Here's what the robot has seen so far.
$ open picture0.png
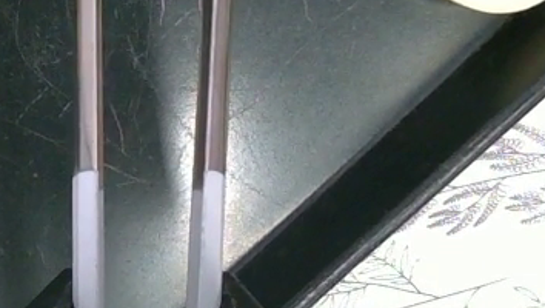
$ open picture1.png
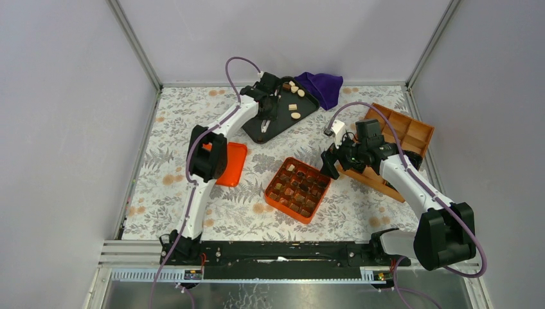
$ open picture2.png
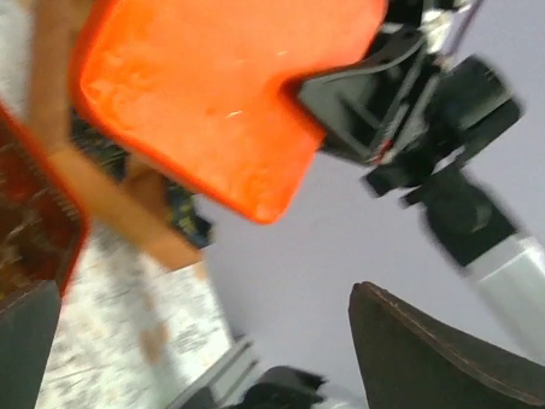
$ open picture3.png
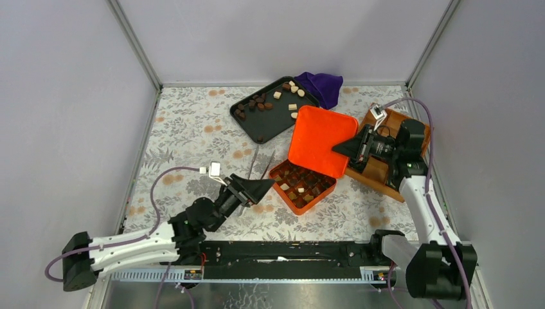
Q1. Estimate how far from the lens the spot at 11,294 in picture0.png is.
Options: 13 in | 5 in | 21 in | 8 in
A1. 8 in

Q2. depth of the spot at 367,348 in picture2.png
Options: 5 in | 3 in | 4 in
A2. 5 in

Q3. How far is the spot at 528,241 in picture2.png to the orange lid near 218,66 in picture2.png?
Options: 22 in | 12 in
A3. 12 in

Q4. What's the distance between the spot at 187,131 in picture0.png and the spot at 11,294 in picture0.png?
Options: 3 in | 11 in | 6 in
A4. 3 in

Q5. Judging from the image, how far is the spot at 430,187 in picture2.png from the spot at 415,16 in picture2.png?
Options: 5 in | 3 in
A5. 5 in

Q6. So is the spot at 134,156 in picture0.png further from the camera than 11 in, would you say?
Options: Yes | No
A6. No

